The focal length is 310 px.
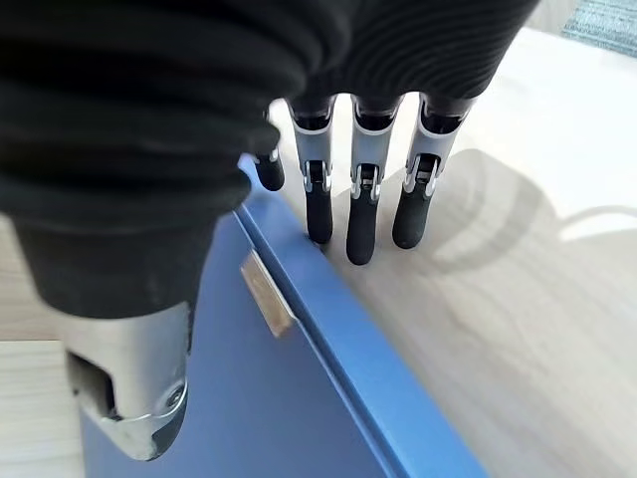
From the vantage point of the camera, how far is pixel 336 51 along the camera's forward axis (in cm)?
6.3

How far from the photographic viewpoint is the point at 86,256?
0.171ft

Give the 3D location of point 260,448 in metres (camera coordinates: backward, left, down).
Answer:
(-0.165, 0.023, 0.104)

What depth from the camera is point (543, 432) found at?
0.310 feet

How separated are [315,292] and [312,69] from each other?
0.094 metres

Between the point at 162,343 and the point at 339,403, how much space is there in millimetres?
78

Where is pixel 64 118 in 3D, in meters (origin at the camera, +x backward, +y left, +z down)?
(-0.041, 0.032, -0.018)

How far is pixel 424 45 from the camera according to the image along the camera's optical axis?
6.3 centimetres

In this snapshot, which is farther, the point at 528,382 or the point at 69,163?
the point at 528,382

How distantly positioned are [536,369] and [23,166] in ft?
0.459

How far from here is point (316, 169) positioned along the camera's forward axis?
5.43 inches

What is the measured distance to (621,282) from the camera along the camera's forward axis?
9.9 cm

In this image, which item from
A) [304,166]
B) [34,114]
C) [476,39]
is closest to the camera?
[34,114]

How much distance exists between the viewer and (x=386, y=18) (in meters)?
0.061

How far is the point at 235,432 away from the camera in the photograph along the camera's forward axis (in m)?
0.185

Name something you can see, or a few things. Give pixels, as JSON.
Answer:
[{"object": "pale wood shelf", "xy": [517, 328]}, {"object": "small pale label", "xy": [267, 294]}]

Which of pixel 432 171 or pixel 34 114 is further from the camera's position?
pixel 432 171

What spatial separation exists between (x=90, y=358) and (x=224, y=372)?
13.8 cm
